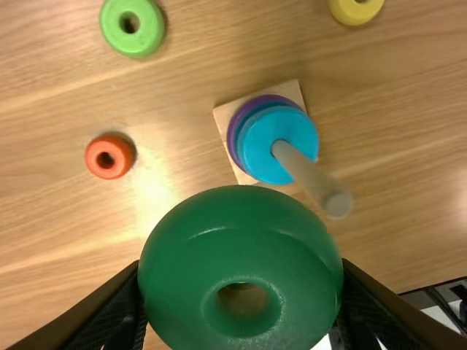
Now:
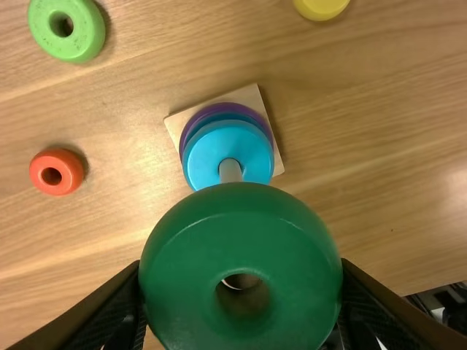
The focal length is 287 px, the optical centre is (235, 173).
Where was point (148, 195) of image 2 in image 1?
[190, 181]
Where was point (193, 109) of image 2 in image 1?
[240, 101]
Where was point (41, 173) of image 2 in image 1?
[95, 158]
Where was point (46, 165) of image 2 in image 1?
[101, 149]
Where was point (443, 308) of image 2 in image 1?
[460, 300]
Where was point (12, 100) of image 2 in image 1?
[75, 90]
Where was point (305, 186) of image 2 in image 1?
[334, 176]
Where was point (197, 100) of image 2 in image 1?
[241, 94]
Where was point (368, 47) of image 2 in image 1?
[395, 49]
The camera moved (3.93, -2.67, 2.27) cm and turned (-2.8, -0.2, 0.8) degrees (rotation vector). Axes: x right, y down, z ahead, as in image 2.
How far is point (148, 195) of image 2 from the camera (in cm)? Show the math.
Match in image 1: (190, 181)
Lens distortion: small
Corrected for the turn = (190, 181) rotated by (2.8, 0.2, -0.8) degrees = (191, 168)
Shift in x = 191 − 148 = 43 px
Pixels from centre = 191 − 235 = -44 px
Depth = (focal length × move right − pixels from centre × move ahead) ÷ shift = (287 × 3.93 − (-44) × 2.27) ÷ 43 = (1127.91 − (-99.88)) ÷ 43 = 1227.79 ÷ 43 = 28.6 cm
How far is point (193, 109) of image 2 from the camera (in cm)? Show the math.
Match in image 1: (240, 101)
Lens distortion: small
Corrected for the turn = (240, 101) rotated by (2.8, 0.2, -0.8) degrees = (240, 86)
Shift in x = 240 − 193 = 47 px
Pixels from centre = 240 − 235 = 5 px
Depth = (focal length × move right − pixels from centre × move ahead) ÷ shift = (287 × 3.93 − 5 × 2.27) ÷ 47 = (1127.91 − 11.35) ÷ 47 = 1116.56 ÷ 47 = 23.8 cm
